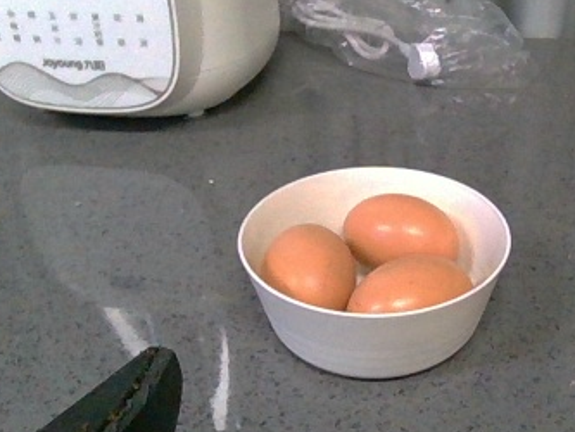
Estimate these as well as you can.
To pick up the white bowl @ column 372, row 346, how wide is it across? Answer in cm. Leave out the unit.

10.8

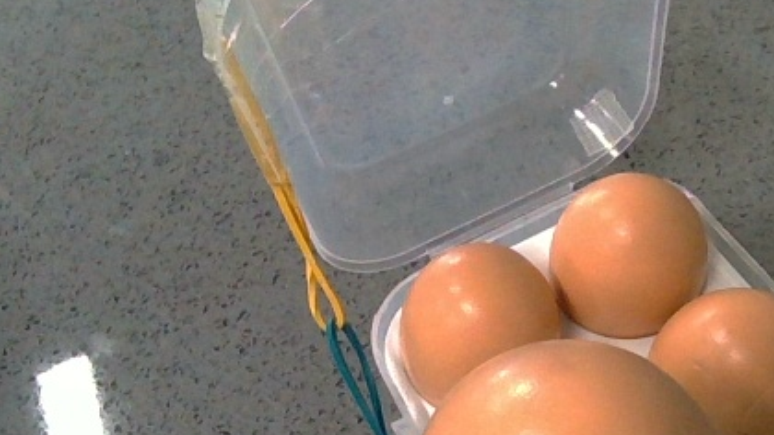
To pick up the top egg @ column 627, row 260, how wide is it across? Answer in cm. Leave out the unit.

3.9

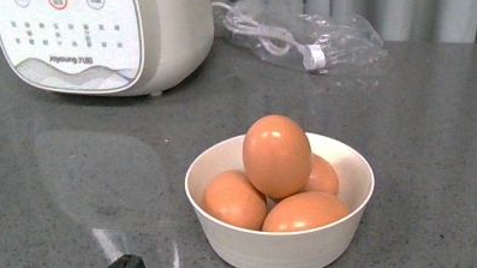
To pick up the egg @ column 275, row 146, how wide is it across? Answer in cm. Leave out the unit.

4.1

